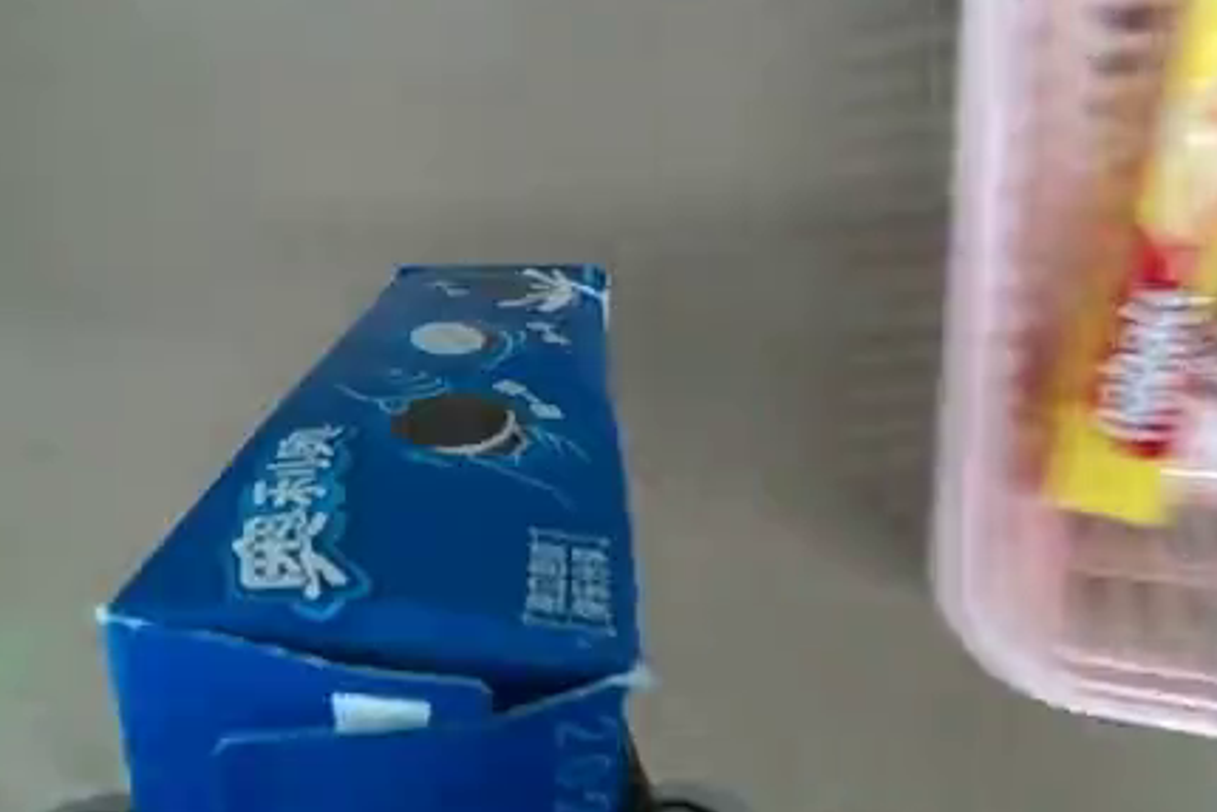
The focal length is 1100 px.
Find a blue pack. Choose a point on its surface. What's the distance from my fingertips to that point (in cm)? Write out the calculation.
Where the fingertips would meet: pixel (424, 720), depth ≈ 15.6 cm
Blue pack: pixel (377, 643), depth ≈ 9.9 cm
Forward = object depth - fingertip depth = 9.9 - 15.6 = -5.7 cm
Right of the fingertips ≈ -0.1 cm
Down from the fingertips ≈ -2.7 cm
Straight-line distance = sqrt(forward^2 + right^2 + down^2) = sqrt((-5.7)^2 + (-0.1)^2 + (-2.7)^2) = 6.3 cm
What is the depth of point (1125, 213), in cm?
37.8
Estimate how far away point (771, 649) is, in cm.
56.3
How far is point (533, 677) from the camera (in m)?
0.097
